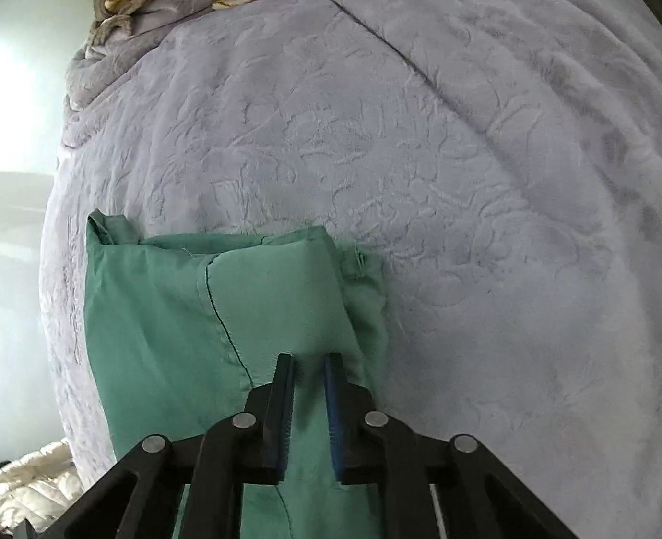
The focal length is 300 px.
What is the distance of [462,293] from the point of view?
13.9 centimetres

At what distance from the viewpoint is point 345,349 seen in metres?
0.12

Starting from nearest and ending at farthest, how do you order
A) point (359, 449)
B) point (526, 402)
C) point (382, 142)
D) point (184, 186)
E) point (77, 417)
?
point (359, 449), point (526, 402), point (382, 142), point (184, 186), point (77, 417)

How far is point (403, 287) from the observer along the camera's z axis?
151 mm

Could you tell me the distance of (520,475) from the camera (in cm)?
10.8

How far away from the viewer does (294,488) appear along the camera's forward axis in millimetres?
118

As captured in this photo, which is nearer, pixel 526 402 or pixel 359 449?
pixel 359 449

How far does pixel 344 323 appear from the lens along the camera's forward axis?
126 millimetres

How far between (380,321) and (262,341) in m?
0.06

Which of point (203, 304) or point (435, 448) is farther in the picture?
point (203, 304)

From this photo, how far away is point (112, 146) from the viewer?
0.990ft

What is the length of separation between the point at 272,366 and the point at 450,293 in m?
0.09

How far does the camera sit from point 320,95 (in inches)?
7.09

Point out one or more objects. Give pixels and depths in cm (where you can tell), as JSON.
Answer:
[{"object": "green garment", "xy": [218, 316], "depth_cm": 13.7}, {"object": "white padded jacket", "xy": [27, 484]}, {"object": "bedspread", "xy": [482, 177], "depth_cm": 13.9}]

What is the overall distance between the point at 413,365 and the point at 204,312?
111 millimetres

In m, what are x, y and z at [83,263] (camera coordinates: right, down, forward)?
(-0.346, -0.013, 0.311)

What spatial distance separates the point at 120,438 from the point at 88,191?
0.37m

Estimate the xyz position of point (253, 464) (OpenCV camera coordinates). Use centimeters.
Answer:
(-1.8, 4.8, 6.0)
